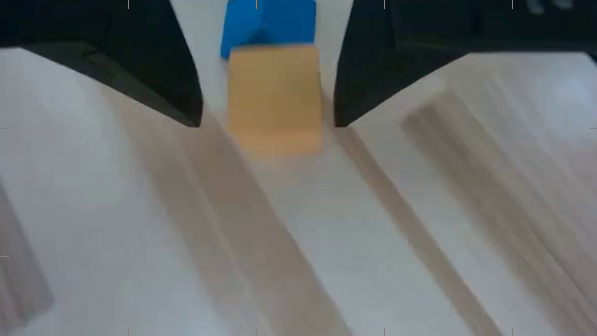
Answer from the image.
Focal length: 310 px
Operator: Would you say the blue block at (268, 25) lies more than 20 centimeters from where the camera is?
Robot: No
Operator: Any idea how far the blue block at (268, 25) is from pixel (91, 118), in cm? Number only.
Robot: 8.3
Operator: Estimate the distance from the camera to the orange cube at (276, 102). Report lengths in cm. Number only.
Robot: 9.6
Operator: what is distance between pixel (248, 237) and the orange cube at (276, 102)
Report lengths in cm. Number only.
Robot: 5.1
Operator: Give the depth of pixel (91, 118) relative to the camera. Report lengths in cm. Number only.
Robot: 12.8
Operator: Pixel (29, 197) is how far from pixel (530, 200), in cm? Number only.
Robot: 19.3
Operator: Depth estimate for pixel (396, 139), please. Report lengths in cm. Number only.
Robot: 12.0
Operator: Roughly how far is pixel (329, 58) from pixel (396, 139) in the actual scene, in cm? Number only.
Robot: 4.3
